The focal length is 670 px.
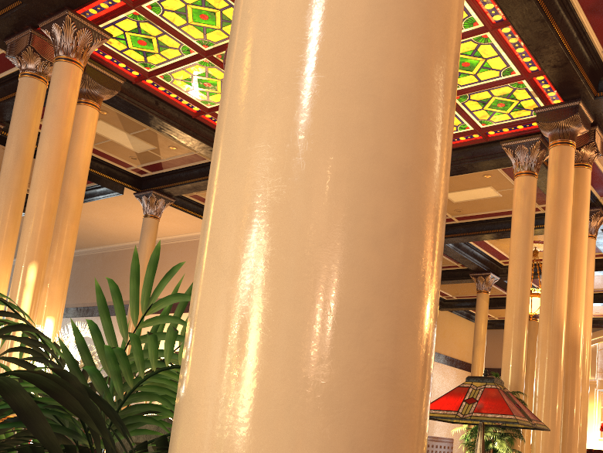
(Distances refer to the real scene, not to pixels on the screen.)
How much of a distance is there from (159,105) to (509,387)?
7.22 m

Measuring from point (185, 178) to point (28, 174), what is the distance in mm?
5348

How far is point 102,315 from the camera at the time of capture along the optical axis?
134 cm

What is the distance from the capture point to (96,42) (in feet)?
30.2

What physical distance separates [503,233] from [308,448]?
15099 mm

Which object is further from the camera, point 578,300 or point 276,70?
point 578,300

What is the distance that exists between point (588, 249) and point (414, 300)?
13.3 meters

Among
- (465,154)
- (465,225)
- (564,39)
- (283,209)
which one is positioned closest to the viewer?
(283,209)

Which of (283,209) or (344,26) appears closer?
(283,209)

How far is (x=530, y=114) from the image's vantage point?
10.5m

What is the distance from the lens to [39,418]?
0.94 meters

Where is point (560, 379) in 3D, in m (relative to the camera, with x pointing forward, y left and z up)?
(8.50, -3.44, -2.00)

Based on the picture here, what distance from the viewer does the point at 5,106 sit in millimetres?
11828

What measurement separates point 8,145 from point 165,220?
9505 mm

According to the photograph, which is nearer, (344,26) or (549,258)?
(344,26)

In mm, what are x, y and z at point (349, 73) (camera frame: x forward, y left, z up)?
(872, -58, 188)

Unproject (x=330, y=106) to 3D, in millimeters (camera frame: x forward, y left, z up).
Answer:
(858, -34, 146)

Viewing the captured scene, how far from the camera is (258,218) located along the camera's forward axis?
84cm

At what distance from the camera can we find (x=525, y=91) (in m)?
9.92

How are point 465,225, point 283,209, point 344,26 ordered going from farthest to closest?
point 465,225
point 344,26
point 283,209

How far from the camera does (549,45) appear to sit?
8.32 metres

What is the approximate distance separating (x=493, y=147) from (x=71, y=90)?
6.68 meters

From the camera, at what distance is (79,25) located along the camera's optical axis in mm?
9001
